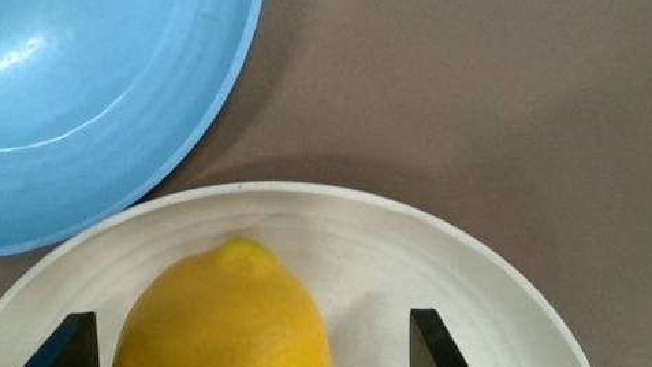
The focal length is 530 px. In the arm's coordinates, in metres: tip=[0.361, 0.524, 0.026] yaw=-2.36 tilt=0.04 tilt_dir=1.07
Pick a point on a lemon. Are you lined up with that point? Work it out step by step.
Lemon: pixel (224, 358)
Spot straight below the gripper: (254, 319)
Error right in the picture ~ -0.005 m
Error up in the picture ~ 0.005 m (measured parallel to the ground, though from here the point appears below the landing spot)
Picture right, in the arm's axes = (cos(yaw), sin(yaw)) = (cos(-2.36), sin(-2.36)) = (-0.710, -0.704)
Picture up, in the arm's axes = (-sin(yaw), cos(yaw)) = (0.704, -0.710)
Move = error right * picture right + error up * picture up = -0.005 * (-0.710, -0.704) + 0.005 * (0.704, -0.710) = (0.007, 0.000) m
Target = tip + move = (0.361, 0.524) + (0.007, 0.000) = (0.368, 0.524) m
Distance to move = sqrt(0.007**2 + 0.000**2) = 0.007 m
Lined up (within 0.02 m)? 0.007 < 0.02, so yes
